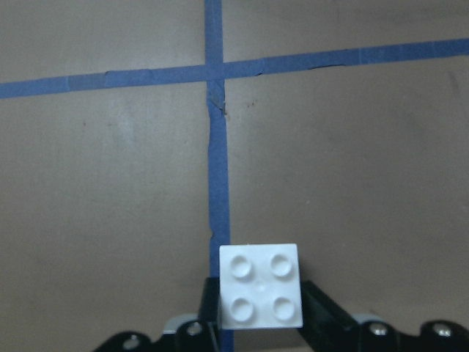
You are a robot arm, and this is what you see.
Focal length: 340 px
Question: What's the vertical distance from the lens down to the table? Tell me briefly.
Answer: The camera is at 0.16 m.

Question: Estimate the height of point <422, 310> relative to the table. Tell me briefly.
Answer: It's 0.00 m up.

